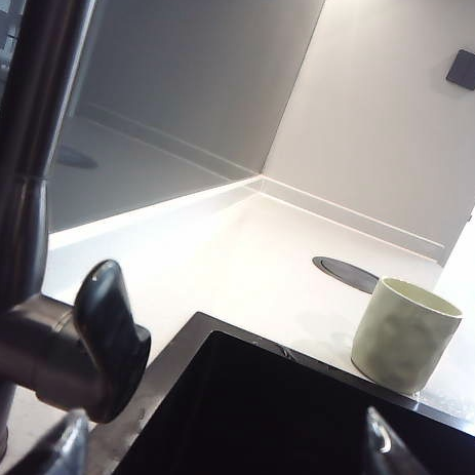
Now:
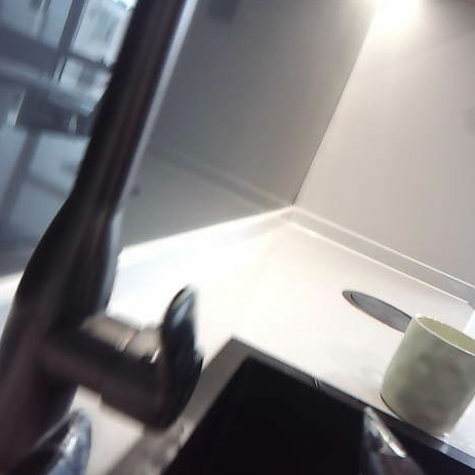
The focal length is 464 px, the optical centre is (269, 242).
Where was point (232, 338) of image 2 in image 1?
[196, 312]
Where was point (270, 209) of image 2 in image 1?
[237, 179]
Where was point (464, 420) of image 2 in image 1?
[433, 377]
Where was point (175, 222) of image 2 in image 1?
[133, 195]
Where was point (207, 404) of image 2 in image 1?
[171, 382]
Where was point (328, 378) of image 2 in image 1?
[298, 346]
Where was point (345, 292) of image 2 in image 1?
[315, 259]
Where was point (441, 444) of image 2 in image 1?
[413, 403]
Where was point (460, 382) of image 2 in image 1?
[427, 340]
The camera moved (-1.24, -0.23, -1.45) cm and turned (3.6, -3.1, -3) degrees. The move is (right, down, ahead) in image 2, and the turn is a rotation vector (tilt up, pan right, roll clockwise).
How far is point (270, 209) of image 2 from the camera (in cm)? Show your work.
In image 1: (237, 179)
Lens distortion: small
With the camera's turn undone = (237, 179) rotated by (-3.6, 3.1, 3) degrees = (265, 208)
Disparity in x = 265 − 270 = -5 px, too small to triangulate
Depth by eye ≈ 107.0 cm
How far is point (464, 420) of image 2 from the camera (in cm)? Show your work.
In image 1: (433, 377)
Lens distortion: small
With the camera's turn undone = (433, 377) rotated by (-3.6, 3.1, 3) degrees = (457, 422)
Disparity in x = 457 − 464 = -7 px, too small to triangulate
Depth by eye ≈ 52.5 cm
